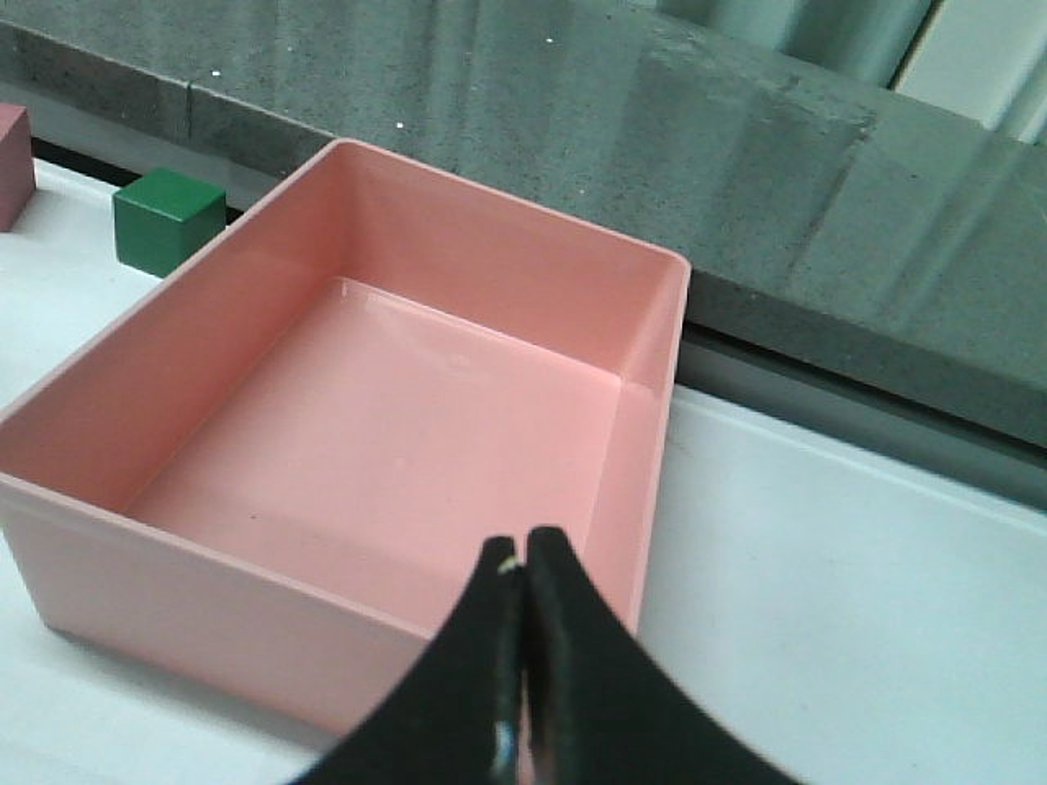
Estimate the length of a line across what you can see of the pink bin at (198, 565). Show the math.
True size ~ 23.8 cm
Edges: (86, 346), (648, 543)
Size in the image = sqrt((648 - 86)**2 + (543 - 346)**2) = 596 px
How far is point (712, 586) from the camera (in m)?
0.446
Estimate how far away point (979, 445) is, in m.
0.561
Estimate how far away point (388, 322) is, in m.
0.542
